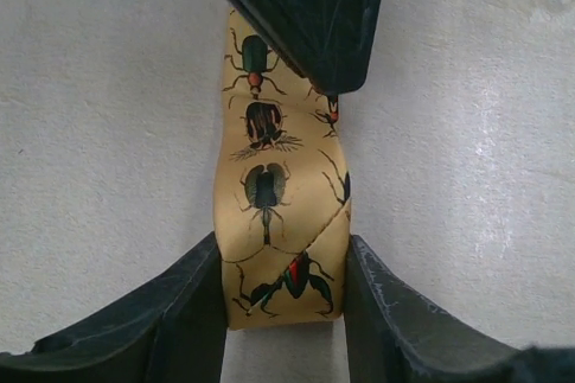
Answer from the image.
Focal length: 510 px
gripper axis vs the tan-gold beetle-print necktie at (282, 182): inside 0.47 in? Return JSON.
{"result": false}
